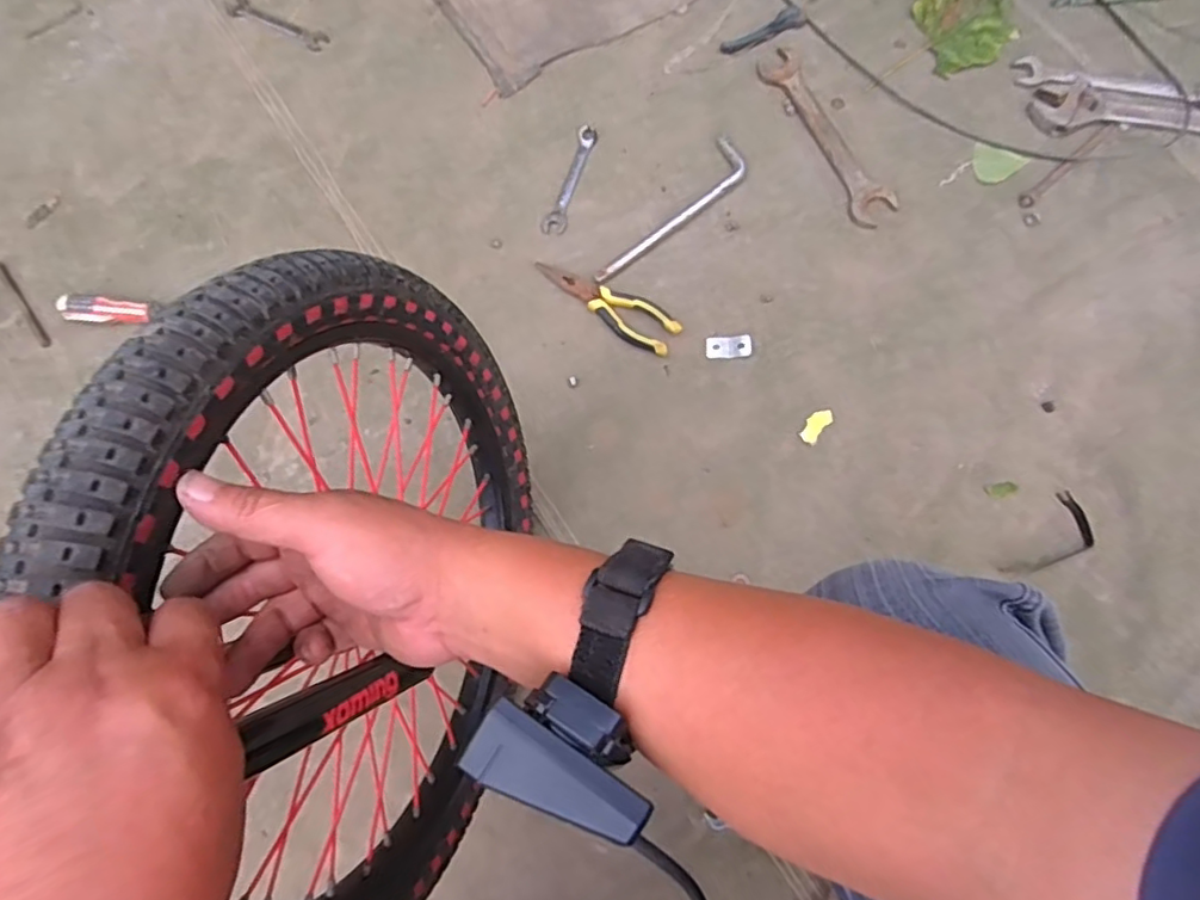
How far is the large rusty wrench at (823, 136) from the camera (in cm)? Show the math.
Opposite edges: (761, 62), (877, 227)
Real size parallel to the image plane ≈ 25.7 cm
Size in the image = sqrt((877 - 761)^2 + (227 - 62)^2) = 202 px
Focal length ≈ 680 px
Depth = focal length * real size / size in the image = 680 * 25.7 / 202 = 86.5 cm
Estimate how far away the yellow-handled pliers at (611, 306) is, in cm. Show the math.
Opposite edges: (536, 268), (666, 343)
Real size parallel to the image plane ≈ 17.9 cm
Size in the image = sqrt((666 - 536)^2 + (343 - 268)^2) = 150 px
Depth = focal length * real size / size in the image = 680 * 17.9 / 150 = 81.1 cm
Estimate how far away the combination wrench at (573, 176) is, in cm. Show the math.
Opposite edges: (593, 127), (550, 235)
Real size parallel to the image plane ≈ 14.8 cm
Size in the image = sqrt((593 - 550)^2 + (235 - 127)^2) = 116 px
Depth = focal length * real size / size in the image = 680 * 14.8 / 116 = 86.8 cm
